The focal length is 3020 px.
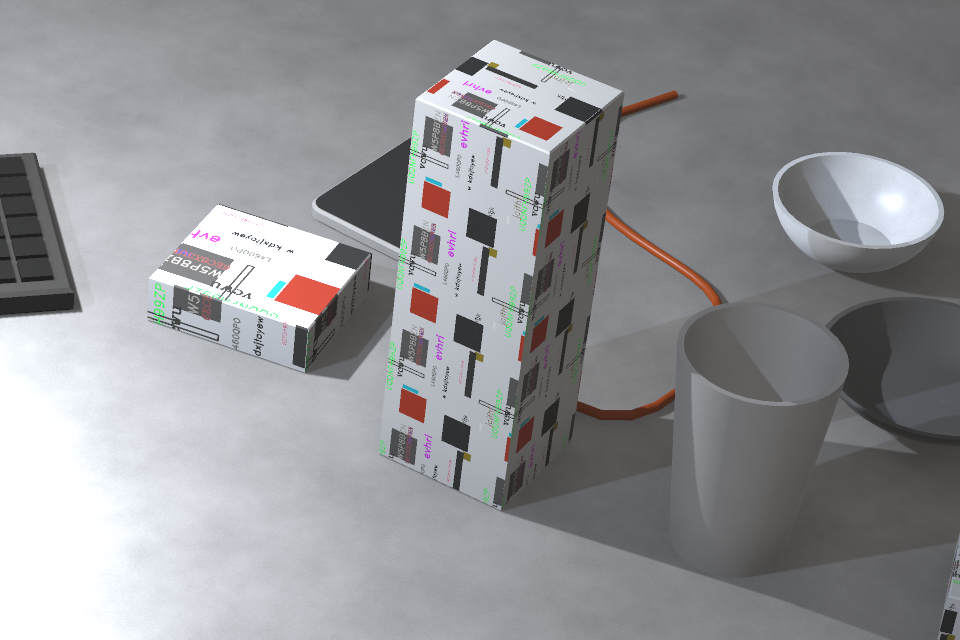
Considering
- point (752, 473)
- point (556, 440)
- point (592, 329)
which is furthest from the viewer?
point (592, 329)

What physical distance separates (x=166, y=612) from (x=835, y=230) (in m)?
0.49

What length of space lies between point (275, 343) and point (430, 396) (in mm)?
116

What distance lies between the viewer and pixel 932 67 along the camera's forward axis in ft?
6.01

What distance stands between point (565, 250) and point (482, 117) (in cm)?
8.2

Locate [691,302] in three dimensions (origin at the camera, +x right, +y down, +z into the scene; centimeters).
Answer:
(11.2, -0.9, 160.5)

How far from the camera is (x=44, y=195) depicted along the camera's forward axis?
159.9 cm

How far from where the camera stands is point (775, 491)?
1.39 m

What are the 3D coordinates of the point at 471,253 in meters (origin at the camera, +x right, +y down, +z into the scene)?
(-0.004, -0.030, 1.379)

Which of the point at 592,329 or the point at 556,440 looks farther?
the point at 592,329

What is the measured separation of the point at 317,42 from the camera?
178.2cm

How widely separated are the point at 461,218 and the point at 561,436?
157 millimetres

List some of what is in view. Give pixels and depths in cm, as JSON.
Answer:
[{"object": "bowl", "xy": [856, 210], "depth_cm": 168.0}]

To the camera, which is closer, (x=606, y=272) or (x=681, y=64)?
(x=606, y=272)

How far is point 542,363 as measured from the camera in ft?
4.66

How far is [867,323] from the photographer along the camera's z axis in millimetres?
1577

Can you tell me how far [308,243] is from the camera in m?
1.56

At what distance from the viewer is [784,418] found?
4.449 ft
